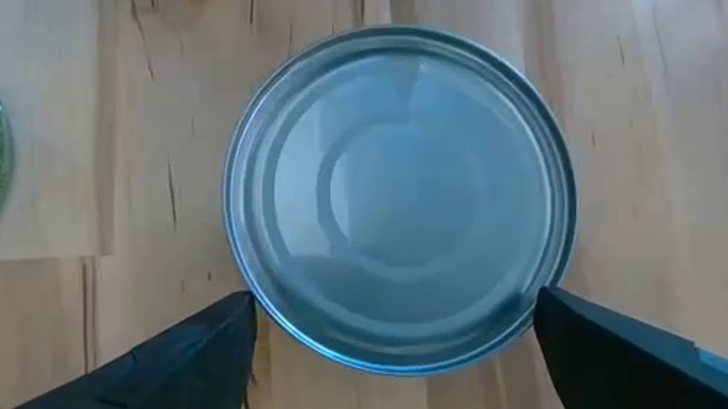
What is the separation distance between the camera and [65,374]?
128mm

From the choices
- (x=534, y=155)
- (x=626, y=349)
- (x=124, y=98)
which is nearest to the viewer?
(x=626, y=349)

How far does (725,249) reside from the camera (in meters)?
0.15

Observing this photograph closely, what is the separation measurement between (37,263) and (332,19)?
11.7 centimetres

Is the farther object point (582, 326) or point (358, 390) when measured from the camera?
point (358, 390)

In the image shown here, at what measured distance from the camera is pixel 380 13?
162 millimetres

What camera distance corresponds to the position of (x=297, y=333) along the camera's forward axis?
0.349 ft

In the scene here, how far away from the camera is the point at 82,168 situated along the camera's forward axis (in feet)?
0.46

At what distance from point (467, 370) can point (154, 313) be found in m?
0.09

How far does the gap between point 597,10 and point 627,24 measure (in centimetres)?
1.2

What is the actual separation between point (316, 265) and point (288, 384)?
0.144 ft

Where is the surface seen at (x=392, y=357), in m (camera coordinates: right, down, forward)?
(0.007, 0.035, 0.108)

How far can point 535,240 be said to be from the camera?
0.12 m

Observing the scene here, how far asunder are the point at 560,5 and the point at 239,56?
0.367ft

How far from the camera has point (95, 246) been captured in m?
0.14

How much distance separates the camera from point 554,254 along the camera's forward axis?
0.379 ft

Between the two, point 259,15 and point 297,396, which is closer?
point 297,396

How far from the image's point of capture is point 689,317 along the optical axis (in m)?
0.15

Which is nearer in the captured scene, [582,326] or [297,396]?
[582,326]

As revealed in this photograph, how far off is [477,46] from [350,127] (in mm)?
38

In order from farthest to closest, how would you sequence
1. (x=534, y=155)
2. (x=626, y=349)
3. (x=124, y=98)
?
(x=124, y=98)
(x=534, y=155)
(x=626, y=349)

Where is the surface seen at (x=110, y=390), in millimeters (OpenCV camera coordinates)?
(-34, 25, 61)

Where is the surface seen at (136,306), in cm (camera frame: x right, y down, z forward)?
(-6.5, 2.9, 13.4)
